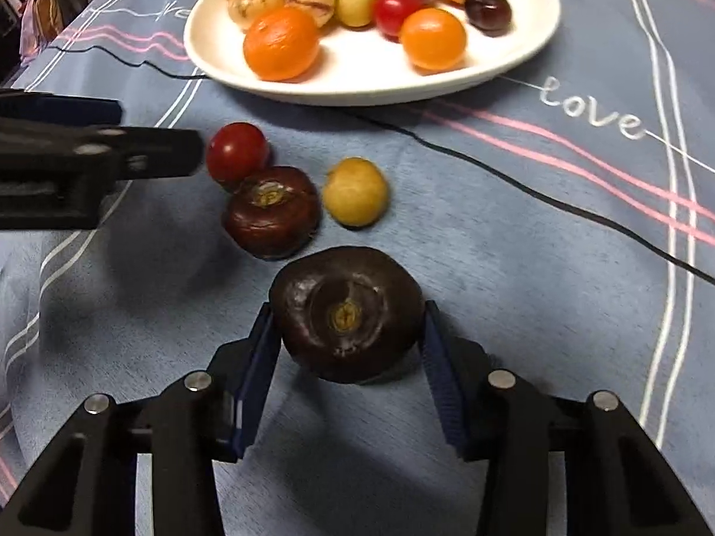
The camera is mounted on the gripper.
[request] If someone meant to list the dark purple fruit at pixel column 489, row 13 and the small yellow fruit at pixel column 354, row 189 from right to left but mistakenly went left to right, which would they name first, the dark purple fruit at pixel column 489, row 13 or the small yellow fruit at pixel column 354, row 189?
[reply] the small yellow fruit
[request] Would cropping away the right half of this picture keep the dark purple fruit at pixel column 489, row 13 in view?
[reply] no
